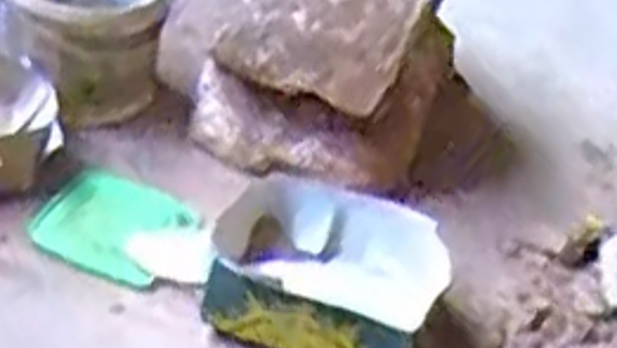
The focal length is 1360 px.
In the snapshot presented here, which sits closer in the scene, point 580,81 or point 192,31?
point 192,31

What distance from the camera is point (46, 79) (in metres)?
1.40

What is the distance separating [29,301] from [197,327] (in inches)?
5.78

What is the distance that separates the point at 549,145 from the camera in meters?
1.55

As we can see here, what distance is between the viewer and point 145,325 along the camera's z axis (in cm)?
117.5

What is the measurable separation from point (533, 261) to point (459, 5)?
615mm

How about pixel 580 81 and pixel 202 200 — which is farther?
pixel 580 81

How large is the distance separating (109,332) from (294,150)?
308 mm

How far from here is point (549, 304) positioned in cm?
128.8

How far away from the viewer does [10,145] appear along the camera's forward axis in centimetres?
126.2

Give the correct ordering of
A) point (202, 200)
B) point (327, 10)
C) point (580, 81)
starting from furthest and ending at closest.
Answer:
point (580, 81), point (202, 200), point (327, 10)

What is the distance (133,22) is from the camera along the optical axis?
1.41 metres

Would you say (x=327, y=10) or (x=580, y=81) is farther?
(x=580, y=81)

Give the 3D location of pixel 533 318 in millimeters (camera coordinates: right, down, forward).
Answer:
(207, 133, 1278)

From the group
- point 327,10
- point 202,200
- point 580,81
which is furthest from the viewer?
point 580,81

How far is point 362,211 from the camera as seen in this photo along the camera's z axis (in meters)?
1.27

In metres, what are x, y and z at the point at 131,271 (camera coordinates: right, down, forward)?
(-0.160, 0.088, 1.226)

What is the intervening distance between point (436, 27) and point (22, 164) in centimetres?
51.9

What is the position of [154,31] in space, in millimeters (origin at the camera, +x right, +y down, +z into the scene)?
(-162, -150, 1429)

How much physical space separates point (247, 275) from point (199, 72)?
0.30 meters

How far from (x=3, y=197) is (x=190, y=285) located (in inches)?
7.93

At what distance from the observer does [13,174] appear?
1271 millimetres

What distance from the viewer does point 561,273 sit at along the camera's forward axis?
1332 millimetres
